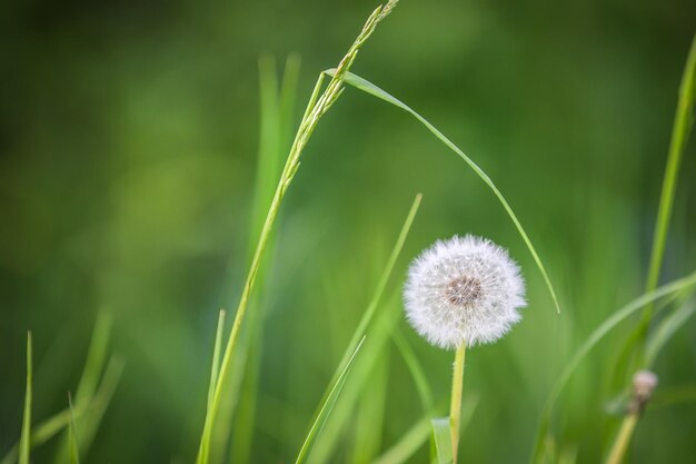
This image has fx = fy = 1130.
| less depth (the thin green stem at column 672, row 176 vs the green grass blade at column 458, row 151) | the green grass blade |
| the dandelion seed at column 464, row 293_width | 4.6 cm |
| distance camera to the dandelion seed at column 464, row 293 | 42.8 cm |
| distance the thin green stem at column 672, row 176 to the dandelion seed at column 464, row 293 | 11.1 cm |
